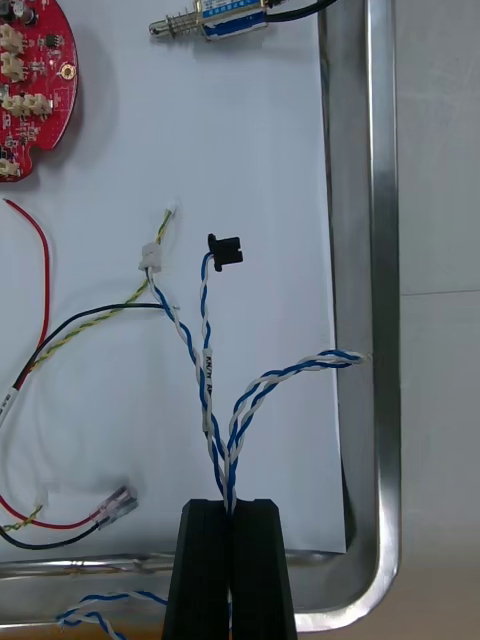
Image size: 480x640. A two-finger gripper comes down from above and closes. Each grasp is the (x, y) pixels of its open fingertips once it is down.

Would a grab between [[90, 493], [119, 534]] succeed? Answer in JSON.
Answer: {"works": true}

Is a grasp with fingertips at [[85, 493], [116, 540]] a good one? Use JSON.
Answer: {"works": true}

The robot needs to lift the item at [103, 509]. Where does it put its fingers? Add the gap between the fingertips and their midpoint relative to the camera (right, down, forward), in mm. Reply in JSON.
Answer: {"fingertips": [[85, 491], [119, 539]], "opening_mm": 32, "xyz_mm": [-67, 102, 204]}

